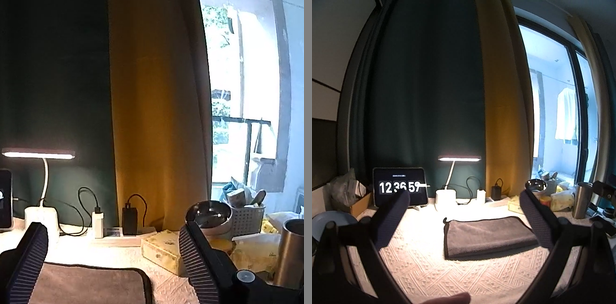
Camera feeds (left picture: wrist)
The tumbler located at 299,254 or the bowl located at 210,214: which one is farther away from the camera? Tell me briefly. That's the bowl.
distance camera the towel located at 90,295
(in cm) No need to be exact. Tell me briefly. 40 cm, roughly.
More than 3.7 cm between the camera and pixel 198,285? yes
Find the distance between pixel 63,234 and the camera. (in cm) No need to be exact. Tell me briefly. Roughly 66 cm from the viewpoint.
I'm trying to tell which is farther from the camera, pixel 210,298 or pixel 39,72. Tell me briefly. Pixel 39,72 sits farther back.
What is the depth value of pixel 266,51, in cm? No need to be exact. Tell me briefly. Estimated at 222 cm.
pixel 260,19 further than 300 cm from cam no
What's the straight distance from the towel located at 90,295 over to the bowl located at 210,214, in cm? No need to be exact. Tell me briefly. About 36 cm, straight-line.
